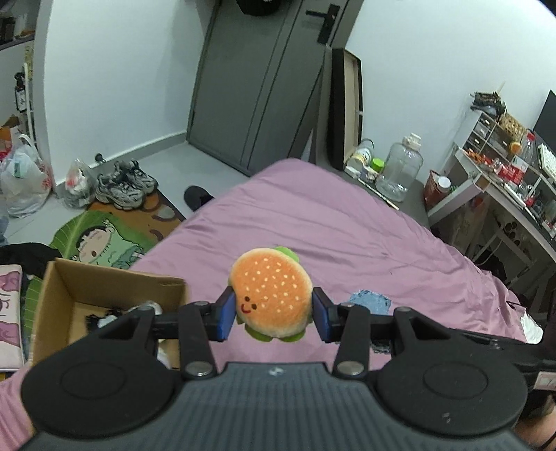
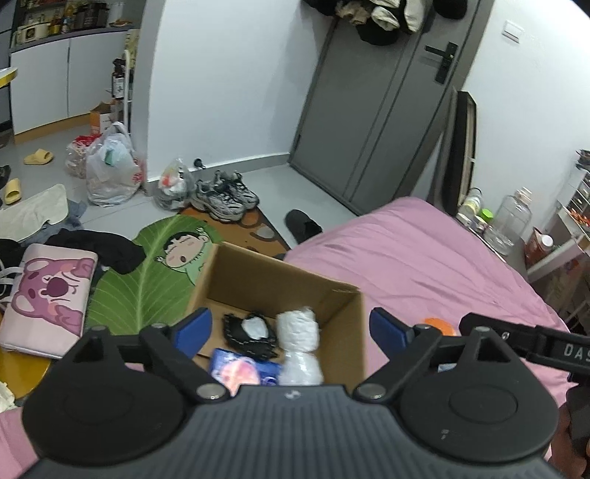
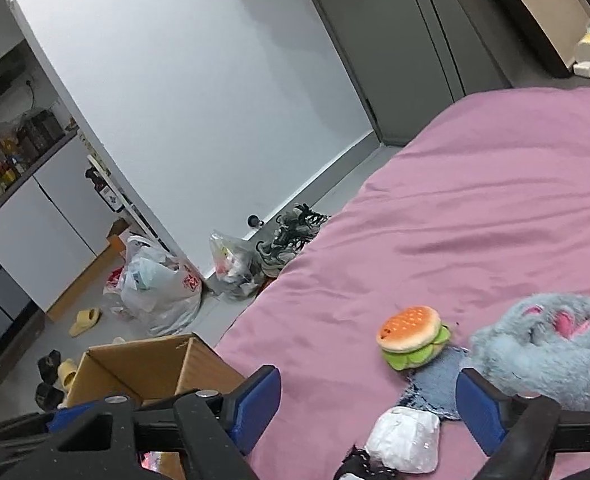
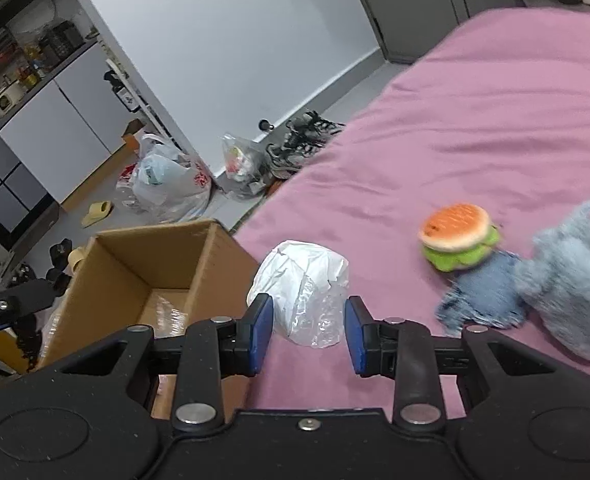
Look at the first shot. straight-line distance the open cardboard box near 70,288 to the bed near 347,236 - 48.6 cm.
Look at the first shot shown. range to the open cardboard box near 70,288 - 22.8 cm.
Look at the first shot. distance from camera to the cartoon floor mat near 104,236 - 85.9 cm.
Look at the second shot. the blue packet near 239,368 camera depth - 23.9 cm.
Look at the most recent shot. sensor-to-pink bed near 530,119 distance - 29.9 cm.
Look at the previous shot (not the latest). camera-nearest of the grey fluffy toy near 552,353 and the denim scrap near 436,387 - The grey fluffy toy.
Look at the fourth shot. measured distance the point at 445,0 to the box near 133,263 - 127.7 cm.
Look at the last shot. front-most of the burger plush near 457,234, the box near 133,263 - The burger plush.
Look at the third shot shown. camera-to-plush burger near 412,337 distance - 27.5 cm.
